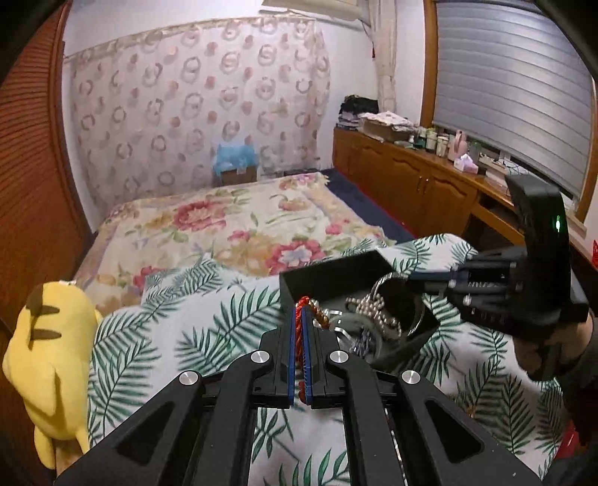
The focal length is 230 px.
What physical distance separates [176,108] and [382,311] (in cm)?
194.9

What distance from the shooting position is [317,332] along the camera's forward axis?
0.098 m

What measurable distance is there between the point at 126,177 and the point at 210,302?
1916 mm

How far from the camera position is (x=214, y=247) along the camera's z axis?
806 millimetres

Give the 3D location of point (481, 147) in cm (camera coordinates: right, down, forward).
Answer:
(124.9, -72.9, 107.5)

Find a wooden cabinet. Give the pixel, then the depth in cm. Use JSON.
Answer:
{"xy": [411, 176], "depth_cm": 137.5}

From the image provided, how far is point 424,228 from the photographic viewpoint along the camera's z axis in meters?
1.394

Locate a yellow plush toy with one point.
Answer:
[52, 344]

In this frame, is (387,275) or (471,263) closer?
(471,263)

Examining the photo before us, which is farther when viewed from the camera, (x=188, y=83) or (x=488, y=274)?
(x=188, y=83)

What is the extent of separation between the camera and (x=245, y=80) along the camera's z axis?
1.449 m

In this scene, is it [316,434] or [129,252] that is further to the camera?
[129,252]

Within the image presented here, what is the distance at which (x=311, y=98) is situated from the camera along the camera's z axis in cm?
171.6

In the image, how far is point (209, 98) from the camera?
143.4cm

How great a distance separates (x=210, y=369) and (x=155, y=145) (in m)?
1.910

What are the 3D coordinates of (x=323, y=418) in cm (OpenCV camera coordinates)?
(2.3, 15.0, 17.1)

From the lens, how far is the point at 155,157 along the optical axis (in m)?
1.498

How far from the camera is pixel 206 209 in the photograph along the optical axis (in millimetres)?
1050

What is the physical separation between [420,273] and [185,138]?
6.375ft
